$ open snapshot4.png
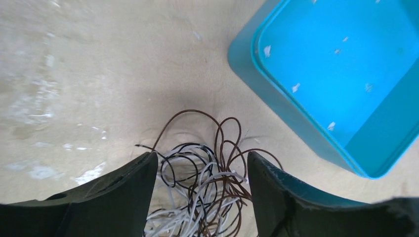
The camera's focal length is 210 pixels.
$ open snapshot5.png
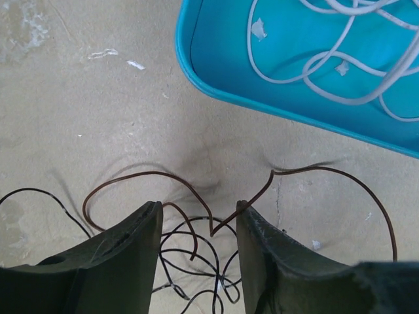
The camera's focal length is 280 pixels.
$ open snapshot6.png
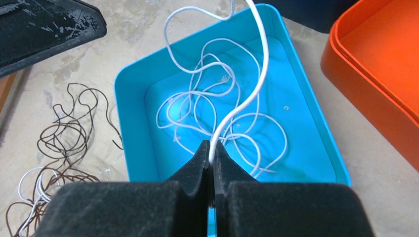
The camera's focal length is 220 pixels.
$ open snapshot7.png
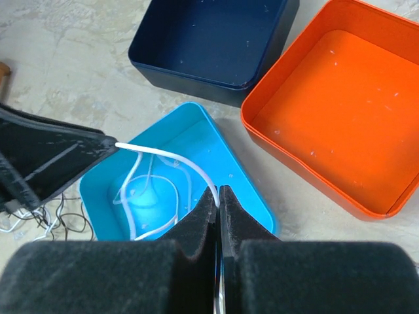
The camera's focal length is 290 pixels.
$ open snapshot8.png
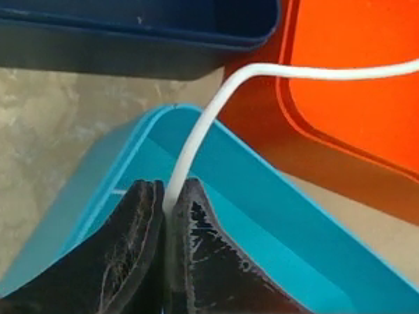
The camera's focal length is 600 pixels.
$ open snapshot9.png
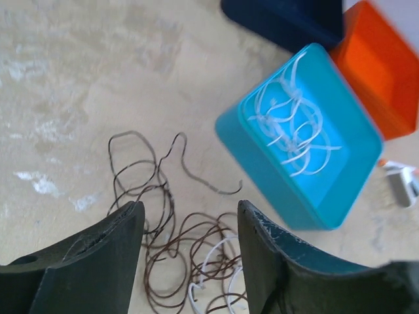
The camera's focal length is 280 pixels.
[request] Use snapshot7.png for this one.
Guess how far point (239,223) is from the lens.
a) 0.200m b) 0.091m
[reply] b
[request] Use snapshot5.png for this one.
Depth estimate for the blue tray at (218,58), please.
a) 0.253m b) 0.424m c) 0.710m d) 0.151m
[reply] d
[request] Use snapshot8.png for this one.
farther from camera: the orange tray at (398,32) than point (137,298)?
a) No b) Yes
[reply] b
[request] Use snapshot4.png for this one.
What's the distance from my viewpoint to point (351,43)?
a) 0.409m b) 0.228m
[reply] b
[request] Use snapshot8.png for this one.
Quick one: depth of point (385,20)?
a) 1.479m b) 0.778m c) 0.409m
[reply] c
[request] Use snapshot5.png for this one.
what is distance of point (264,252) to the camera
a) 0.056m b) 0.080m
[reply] b
